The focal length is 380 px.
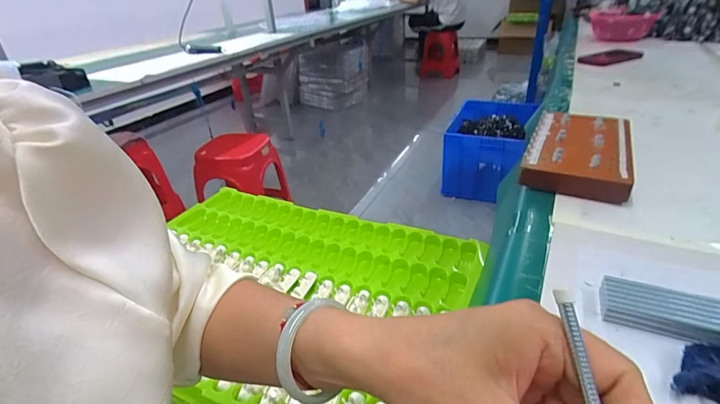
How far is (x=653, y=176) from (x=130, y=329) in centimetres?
58.0

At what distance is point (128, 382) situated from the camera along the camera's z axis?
195 mm

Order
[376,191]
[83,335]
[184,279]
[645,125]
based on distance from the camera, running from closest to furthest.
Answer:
[83,335] < [184,279] < [645,125] < [376,191]

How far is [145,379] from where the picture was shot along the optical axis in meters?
0.200

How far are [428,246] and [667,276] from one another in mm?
373

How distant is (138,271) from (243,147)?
1.506 meters

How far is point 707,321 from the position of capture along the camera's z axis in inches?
10.75

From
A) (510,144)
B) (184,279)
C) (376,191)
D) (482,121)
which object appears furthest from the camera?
(376,191)

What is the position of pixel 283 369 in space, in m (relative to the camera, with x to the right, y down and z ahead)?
(-0.044, 0.096, 0.218)

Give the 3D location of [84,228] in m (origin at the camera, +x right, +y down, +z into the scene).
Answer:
(-0.139, 0.013, 0.194)

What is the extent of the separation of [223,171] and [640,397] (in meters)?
1.654

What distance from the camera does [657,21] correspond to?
4.210 feet

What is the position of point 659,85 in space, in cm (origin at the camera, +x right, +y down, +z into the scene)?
(64.5, -25.1, 82.3)

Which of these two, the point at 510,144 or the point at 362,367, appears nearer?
the point at 362,367

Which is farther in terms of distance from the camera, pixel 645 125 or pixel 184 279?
pixel 645 125

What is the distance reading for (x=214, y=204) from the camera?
0.811 meters

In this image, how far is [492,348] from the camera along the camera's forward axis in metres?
0.160

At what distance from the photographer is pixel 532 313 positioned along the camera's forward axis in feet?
0.536

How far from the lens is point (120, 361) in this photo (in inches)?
7.73

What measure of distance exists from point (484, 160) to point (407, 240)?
143.6 centimetres

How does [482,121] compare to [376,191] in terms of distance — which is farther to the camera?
[376,191]

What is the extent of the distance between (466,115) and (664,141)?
200.6cm

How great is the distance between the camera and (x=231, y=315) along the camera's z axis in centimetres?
26.1
